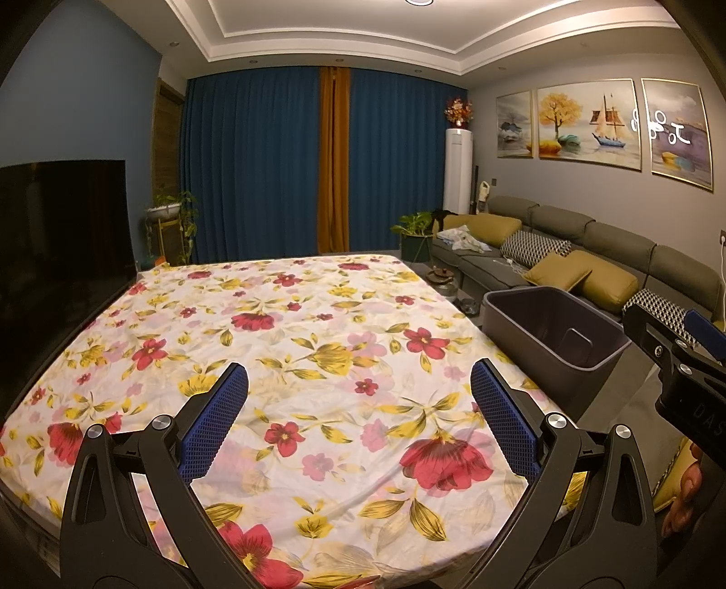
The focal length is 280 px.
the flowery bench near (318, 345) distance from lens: 0.39 m
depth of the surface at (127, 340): 0.35 m
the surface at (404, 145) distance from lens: 3.08 m
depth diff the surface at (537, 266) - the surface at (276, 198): -1.29 m
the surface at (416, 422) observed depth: 0.26 m
